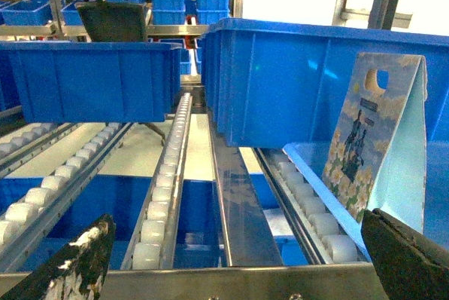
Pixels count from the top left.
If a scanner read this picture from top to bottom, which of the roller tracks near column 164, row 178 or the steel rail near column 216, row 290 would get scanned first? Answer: the roller tracks
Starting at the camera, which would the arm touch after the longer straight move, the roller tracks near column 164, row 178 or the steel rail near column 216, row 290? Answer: the roller tracks
